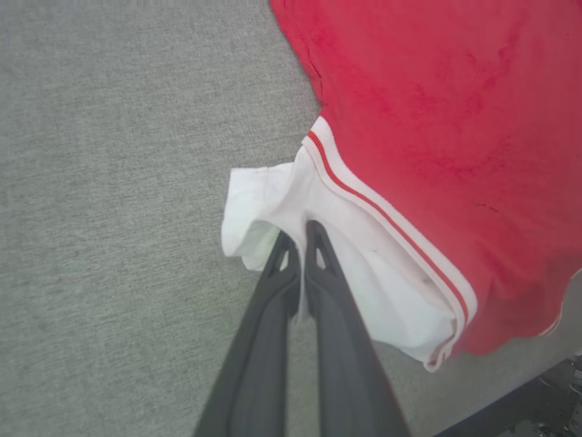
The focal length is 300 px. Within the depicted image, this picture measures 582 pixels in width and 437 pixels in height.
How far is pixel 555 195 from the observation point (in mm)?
181

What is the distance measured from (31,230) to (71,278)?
30 mm

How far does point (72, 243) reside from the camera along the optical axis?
5.80 inches

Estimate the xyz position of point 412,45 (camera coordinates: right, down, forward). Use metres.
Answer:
(0.083, -0.119, 0.191)

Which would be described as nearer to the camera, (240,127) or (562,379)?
(240,127)

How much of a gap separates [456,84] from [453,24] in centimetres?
5.3

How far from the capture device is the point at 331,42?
7.17 inches

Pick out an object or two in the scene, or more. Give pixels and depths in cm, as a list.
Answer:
- white sleeve cloth (270, 199): 14.8 cm

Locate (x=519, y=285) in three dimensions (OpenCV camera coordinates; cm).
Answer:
(12.8, 3.8, 15.5)

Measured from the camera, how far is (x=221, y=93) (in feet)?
0.57

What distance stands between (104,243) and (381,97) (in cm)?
17.2

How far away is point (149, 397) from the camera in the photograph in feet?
0.46

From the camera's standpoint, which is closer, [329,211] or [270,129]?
[329,211]

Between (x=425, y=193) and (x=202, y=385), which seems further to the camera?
(x=425, y=193)

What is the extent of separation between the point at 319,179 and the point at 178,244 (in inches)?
3.06

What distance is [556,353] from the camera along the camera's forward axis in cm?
18.8

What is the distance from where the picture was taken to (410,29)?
0.19m

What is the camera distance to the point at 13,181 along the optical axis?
151 mm
